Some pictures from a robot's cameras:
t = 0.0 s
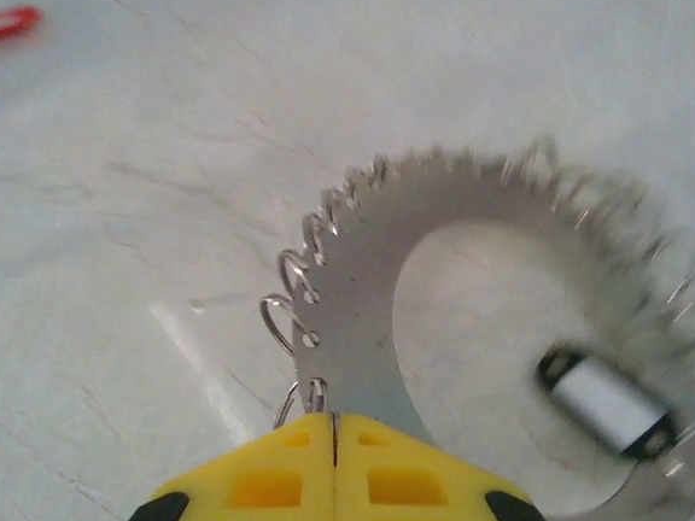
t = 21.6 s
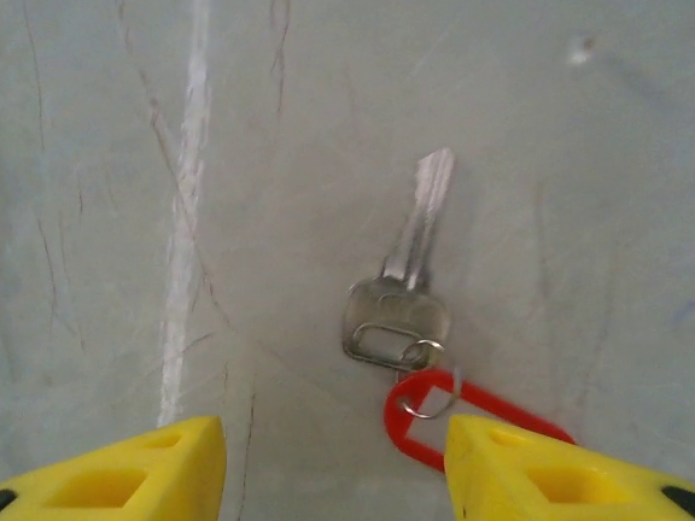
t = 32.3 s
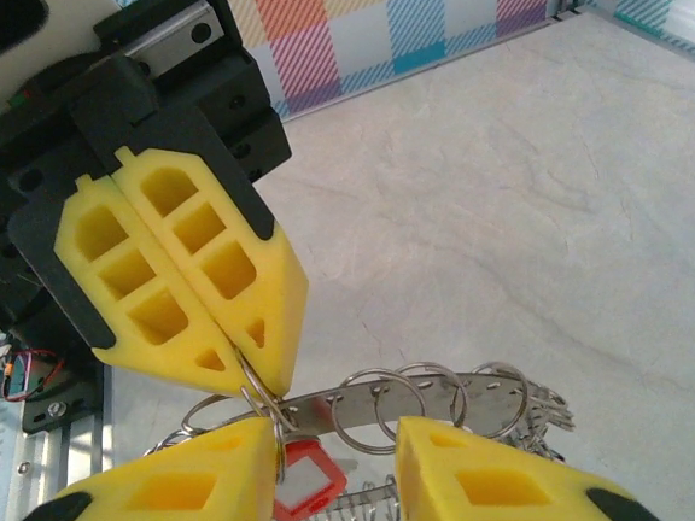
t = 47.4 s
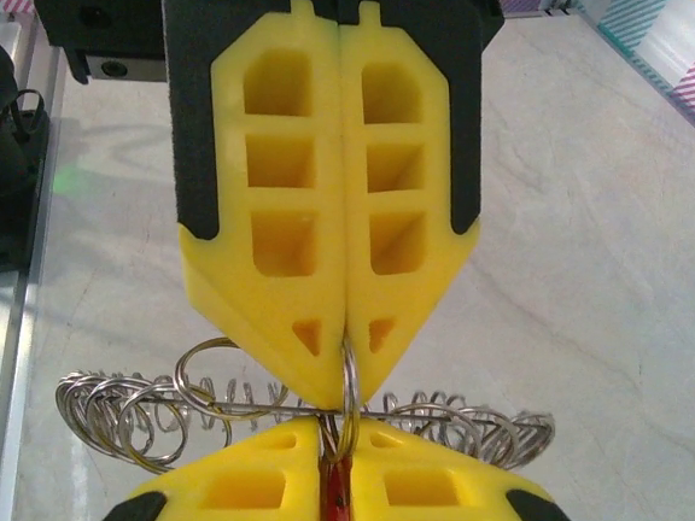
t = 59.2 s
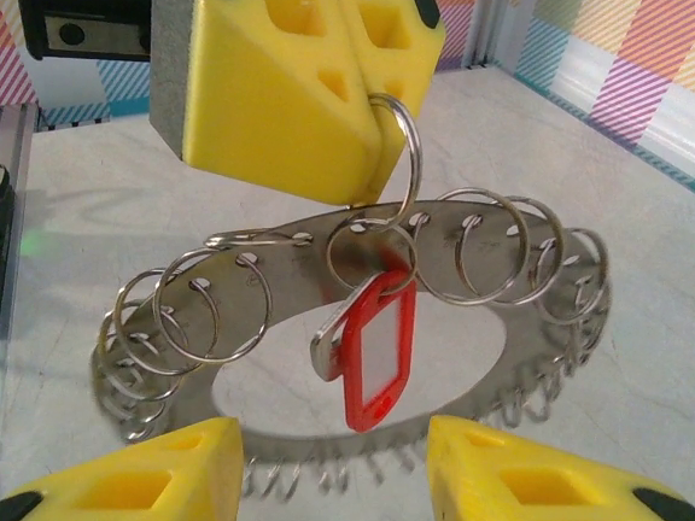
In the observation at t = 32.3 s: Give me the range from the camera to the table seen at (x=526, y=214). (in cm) 45.8
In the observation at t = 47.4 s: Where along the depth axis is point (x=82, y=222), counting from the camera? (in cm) 40.6
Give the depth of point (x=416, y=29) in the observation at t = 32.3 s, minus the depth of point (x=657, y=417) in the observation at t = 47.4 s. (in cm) 35.3
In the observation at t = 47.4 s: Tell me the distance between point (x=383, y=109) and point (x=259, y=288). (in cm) 3.9
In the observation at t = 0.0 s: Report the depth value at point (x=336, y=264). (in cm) 14.0
